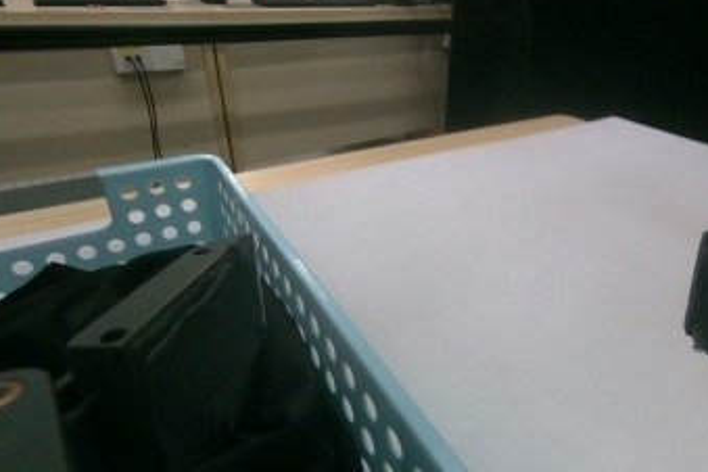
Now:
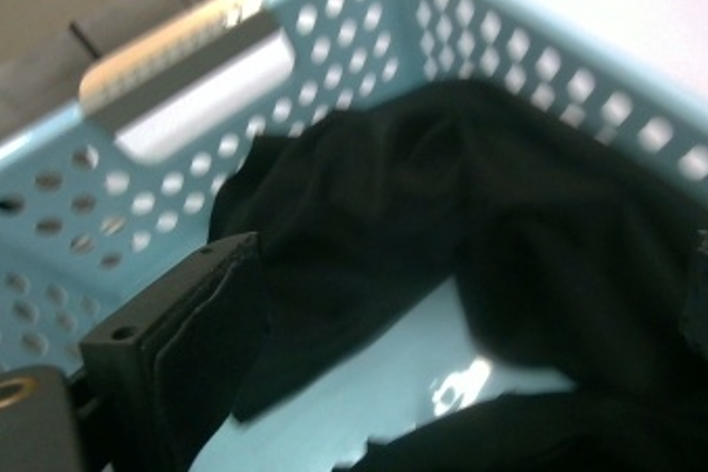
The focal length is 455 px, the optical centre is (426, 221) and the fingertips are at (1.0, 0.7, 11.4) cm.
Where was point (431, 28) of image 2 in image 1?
[225, 223]
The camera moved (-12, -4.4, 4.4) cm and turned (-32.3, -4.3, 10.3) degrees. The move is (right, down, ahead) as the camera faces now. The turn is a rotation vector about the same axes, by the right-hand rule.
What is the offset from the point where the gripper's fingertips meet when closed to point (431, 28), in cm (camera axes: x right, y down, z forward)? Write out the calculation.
In image 1: (225, 223)
Lens distortion: small
Corrected for the turn = (225, 223) rotated by (32.3, 4.3, -10.3) degrees = (218, -16)
Shift in x = 218 − 431 = -213 px
Pixels from centre = 218 − 426 = -208 px
Depth = (focal length × move right − pixels from centre × move ahead) / shift = (455 × (-12) − (-208) × 4.4) / (-213) = (-5460 − (-915.2)) / (-213) = -4544.8 / (-213) = 21.3 cm
Right of the camera = (x − centre x) × depth / focal length = (431 − 426) × 21.3 / 455 = 0.2 cm
Down from the camera = (y − centre y) × depth / focal length = (28 − 221) × 21.3 / 455 = -9.0 cm
Offset = (right, down, depth) − fingertips = (0.2, -9.0, 21.3) − (1.0, 0.7, 11.4) = (-0.8, -9.7, 9.9) cm
Between the fingers? no
